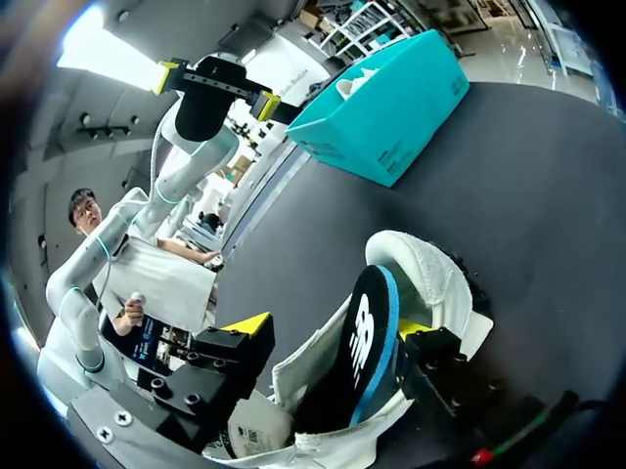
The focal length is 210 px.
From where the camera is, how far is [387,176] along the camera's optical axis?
0.280 m

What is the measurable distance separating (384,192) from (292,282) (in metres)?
0.222

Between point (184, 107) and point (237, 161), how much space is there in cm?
434.2

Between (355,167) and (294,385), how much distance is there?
12.84 inches

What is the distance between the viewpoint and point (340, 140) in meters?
0.254

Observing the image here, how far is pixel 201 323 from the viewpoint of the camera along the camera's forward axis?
2.642 ft

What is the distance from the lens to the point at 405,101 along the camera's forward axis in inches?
9.00

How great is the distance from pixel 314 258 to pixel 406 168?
0.697ft

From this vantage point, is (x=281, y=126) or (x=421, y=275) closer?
(x=421, y=275)

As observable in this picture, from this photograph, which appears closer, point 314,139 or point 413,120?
point 413,120

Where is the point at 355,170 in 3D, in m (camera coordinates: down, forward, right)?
(-0.128, 0.358, 0.049)

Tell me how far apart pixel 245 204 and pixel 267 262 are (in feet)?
2.813

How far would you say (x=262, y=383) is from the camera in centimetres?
28.0

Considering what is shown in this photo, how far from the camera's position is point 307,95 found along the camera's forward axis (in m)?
3.562

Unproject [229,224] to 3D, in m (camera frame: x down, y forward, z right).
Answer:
(-0.124, 1.431, -0.753)

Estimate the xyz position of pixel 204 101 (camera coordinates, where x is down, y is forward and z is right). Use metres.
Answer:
(-0.163, 0.167, -0.145)

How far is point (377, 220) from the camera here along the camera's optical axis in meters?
0.284

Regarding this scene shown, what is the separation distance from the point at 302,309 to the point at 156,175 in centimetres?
512.0

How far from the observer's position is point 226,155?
0.363m

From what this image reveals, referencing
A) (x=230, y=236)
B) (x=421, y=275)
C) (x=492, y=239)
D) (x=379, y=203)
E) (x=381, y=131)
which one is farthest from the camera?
(x=230, y=236)

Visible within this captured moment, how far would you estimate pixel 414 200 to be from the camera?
0.816 feet

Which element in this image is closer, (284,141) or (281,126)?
(284,141)

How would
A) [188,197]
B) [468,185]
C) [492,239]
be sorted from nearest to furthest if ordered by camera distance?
[492,239] → [468,185] → [188,197]
